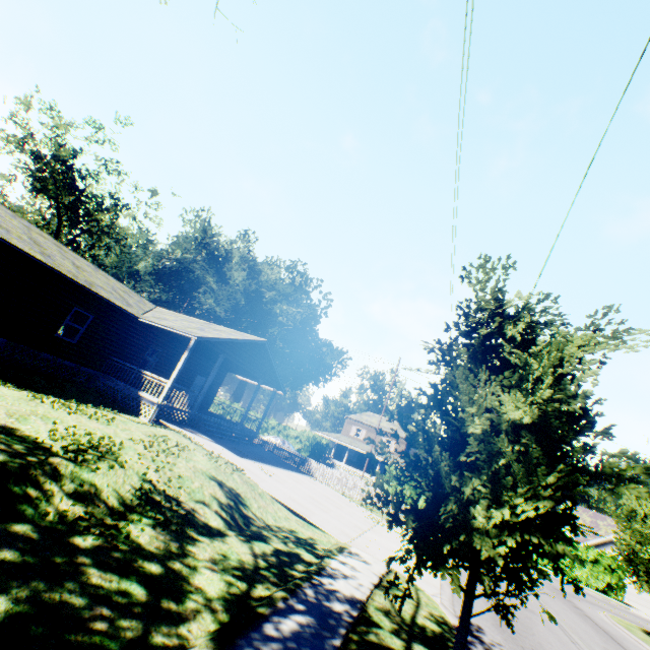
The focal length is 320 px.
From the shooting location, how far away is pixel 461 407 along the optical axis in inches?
172

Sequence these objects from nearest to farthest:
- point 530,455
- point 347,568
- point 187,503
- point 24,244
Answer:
point 530,455, point 187,503, point 347,568, point 24,244

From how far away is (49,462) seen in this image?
6082 millimetres

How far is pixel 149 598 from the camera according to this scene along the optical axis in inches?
178

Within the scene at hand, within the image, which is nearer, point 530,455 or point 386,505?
point 530,455

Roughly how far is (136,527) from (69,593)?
221 centimetres

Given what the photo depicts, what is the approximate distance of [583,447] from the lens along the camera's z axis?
13.7 ft

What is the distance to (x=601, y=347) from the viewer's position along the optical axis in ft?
14.0

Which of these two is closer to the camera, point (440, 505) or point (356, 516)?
point (440, 505)

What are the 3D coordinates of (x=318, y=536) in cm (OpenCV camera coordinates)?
(-22, 698, 1071)

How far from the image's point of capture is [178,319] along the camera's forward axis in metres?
21.0

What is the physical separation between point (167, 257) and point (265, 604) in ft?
233

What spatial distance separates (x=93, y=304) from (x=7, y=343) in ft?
12.2

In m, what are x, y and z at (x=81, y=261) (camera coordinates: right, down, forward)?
(-14.24, -3.72, 19.03)

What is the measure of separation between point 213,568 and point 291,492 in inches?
360

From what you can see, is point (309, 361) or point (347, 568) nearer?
point (347, 568)

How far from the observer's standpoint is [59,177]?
34.5 m

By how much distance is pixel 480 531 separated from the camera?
3.92 m

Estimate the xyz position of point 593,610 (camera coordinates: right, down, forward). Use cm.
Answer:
(1530, 1629, 1852)

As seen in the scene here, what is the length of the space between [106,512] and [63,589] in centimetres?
225

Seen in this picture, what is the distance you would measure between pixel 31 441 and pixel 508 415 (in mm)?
8814

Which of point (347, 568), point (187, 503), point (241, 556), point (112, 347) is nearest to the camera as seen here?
point (241, 556)

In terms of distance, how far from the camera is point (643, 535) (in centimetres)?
1677
